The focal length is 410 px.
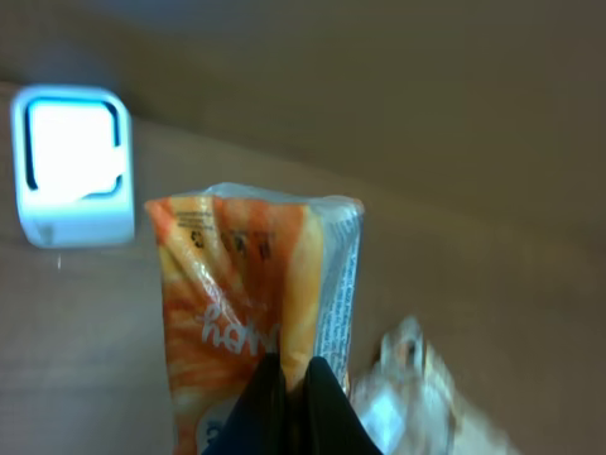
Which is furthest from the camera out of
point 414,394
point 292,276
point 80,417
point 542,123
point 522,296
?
point 522,296

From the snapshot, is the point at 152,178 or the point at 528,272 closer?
the point at 152,178

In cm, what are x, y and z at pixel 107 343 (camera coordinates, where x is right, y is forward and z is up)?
(-17.8, 37.0, -10.5)

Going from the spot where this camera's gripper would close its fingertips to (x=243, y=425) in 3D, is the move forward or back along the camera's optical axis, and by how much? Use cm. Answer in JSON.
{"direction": "back", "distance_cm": 3.3}

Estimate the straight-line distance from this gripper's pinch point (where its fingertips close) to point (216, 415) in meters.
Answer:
0.028

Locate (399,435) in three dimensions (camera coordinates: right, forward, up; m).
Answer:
(0.092, 0.389, -0.198)

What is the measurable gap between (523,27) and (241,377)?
0.367 meters

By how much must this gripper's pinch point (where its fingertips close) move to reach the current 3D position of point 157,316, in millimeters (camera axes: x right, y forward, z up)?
(-139, 296, -51)

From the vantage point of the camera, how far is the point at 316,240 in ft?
0.295

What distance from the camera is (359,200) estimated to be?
0.509 meters

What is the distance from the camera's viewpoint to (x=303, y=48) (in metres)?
0.375

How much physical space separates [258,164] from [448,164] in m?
0.246

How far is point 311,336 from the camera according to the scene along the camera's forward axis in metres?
0.089

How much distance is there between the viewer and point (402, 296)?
481mm

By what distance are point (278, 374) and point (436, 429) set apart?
39.9cm

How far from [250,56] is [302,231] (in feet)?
1.133

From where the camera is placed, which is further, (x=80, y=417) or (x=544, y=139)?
(x=544, y=139)

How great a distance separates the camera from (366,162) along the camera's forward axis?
0.531 metres

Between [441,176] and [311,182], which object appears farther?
[441,176]

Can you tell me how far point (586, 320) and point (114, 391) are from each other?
0.588 m

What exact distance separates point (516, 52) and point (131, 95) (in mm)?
392

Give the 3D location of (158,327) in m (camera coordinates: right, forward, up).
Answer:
(-0.137, 0.388, -0.096)

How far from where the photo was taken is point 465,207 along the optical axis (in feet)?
1.832

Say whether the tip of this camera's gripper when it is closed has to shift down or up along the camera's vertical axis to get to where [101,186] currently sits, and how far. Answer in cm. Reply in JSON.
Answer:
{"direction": "up", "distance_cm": 7.0}

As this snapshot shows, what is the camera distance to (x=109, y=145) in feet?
1.169

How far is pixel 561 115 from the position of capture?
17.06 inches

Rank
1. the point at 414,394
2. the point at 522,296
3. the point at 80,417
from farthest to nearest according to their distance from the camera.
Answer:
the point at 522,296
the point at 414,394
the point at 80,417
